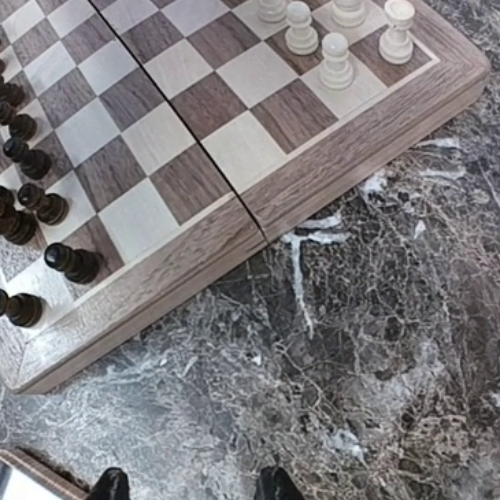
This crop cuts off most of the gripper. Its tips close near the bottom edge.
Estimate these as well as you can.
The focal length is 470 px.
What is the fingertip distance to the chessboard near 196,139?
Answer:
16 cm
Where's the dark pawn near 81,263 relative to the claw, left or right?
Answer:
left
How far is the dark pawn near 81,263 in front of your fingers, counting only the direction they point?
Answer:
12 cm
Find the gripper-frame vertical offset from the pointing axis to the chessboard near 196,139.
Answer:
4 cm up
